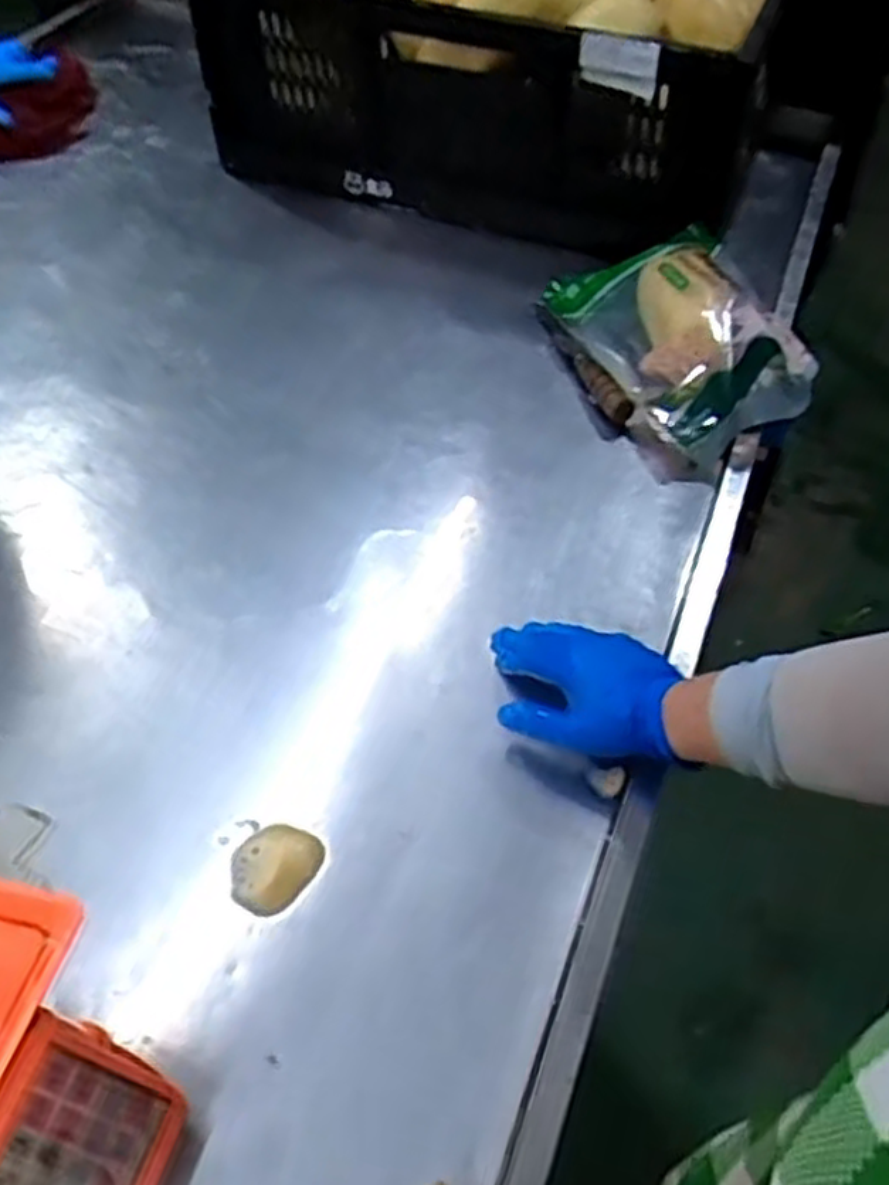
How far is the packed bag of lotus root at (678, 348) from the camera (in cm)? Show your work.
Edges: (582, 273), (709, 471)
Physical span ≈ 22.8 cm
Apparent span = √((709 - 582)² + (471 - 273)²) = 235 px
Focal length ≈ 1000 px
Depth = focal length · physical span / apparent span = 1000 · 22.8 / 235 = 97.0 cm
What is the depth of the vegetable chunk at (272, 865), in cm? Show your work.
Edges: (230, 860), (325, 860)
Physical span ≈ 6.1 cm
Apparent span = 325 - 230 = 95 px
Depth = focal length · physical span / apparent span = 1000 · 6.1 / 95 = 64.2 cm
